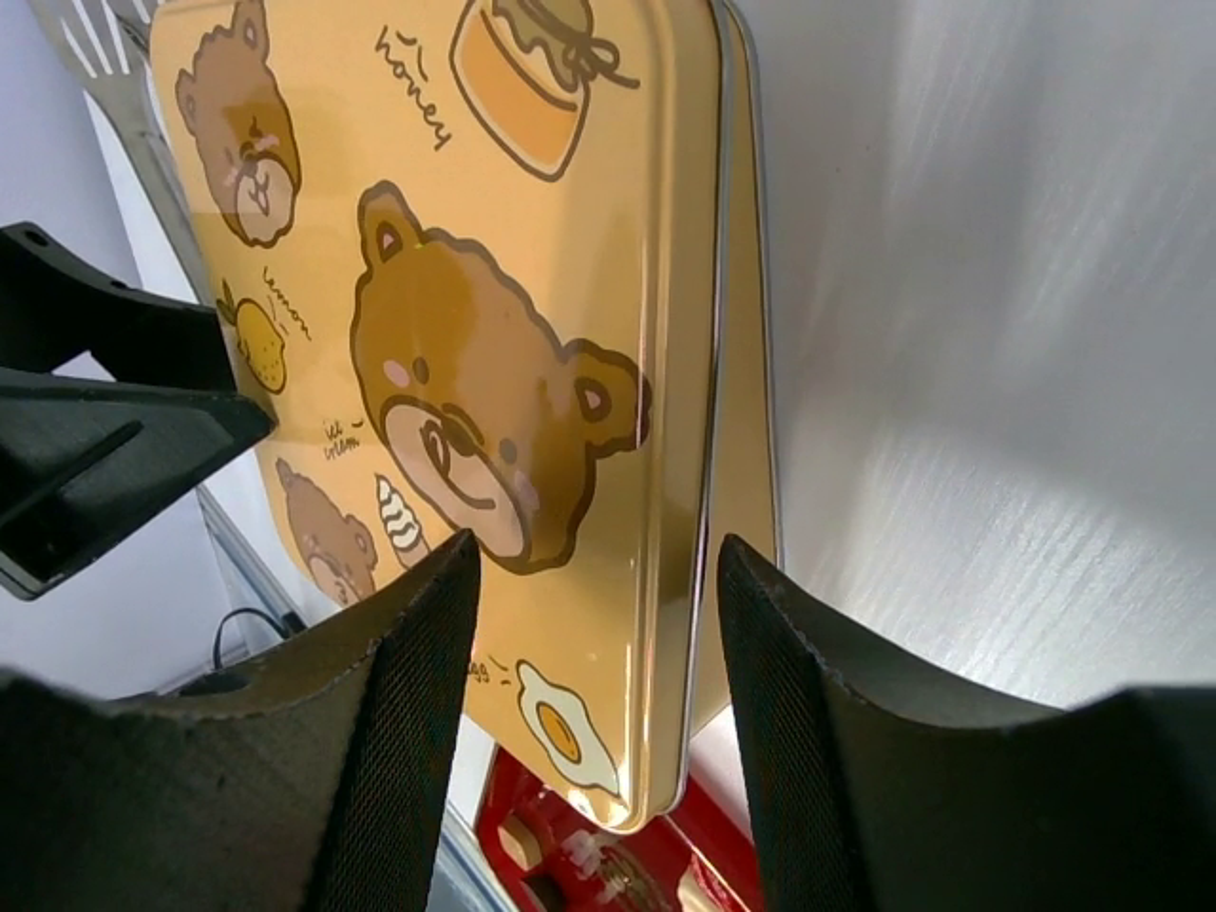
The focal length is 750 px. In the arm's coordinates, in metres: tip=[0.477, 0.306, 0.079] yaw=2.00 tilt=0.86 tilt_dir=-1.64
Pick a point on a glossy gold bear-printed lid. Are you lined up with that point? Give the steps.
Glossy gold bear-printed lid: at (453, 198)
Spot straight below the gripper: (596, 545)
Error right in the picture ≈ -0.029 m
Error up in the picture ≈ 0.064 m
Picture right, in the arm's axes = (cos(yaw), sin(yaw)) = (cos(2.00), sin(2.00)) = (-0.416, 0.909)
Picture up, in the arm's axes = (-sin(yaw), cos(yaw)) = (-0.909, -0.416)
Move = error right × picture right + error up × picture up = -0.029 × (-0.416, 0.909) + 0.064 × (-0.909, -0.416) = (-0.046, -0.053) m
Goal = tip + move = (0.477, 0.306) + (-0.046, -0.053) = (0.431, 0.253) m
Distance to move = √((-0.046)² + (-0.053)²) = 0.070 m
Lined up (within 0.02 m)? 0.070 ≥ 0.02, so no
